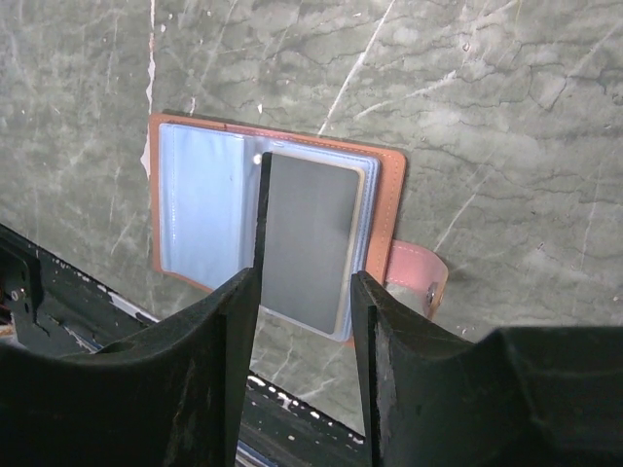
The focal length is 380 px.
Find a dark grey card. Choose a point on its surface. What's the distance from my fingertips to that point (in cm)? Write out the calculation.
Where the fingertips would meet: pixel (310, 274), depth ≈ 14.9 cm
Dark grey card: pixel (314, 195), depth ≈ 18.7 cm
Ahead = object depth − fingertip depth = 18.7 − 14.9 = 3.8 cm
Right of the fingertips ≈ 0.1 cm
Down from the fingertips ≈ -3.4 cm
Distance = √(ahead² + right² + down²) = √(3.8² + 0.1² + (-3.4)²) = 5.1 cm
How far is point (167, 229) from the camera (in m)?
0.242
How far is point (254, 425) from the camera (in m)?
0.258
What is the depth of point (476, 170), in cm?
15.7
